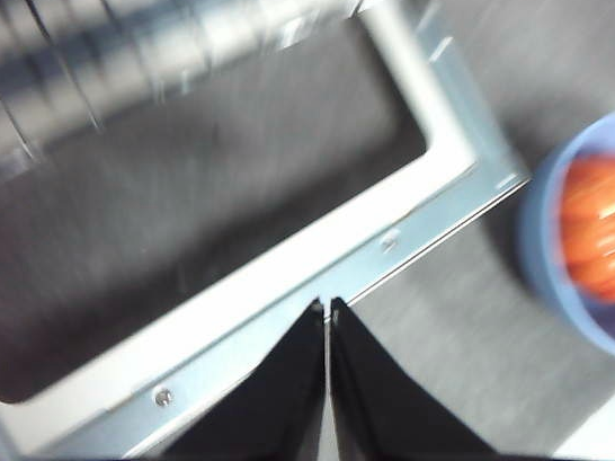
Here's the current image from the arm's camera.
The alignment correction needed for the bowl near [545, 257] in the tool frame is 11.3 cm to the right and 5.6 cm down.
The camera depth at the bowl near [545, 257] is 26.9 cm.
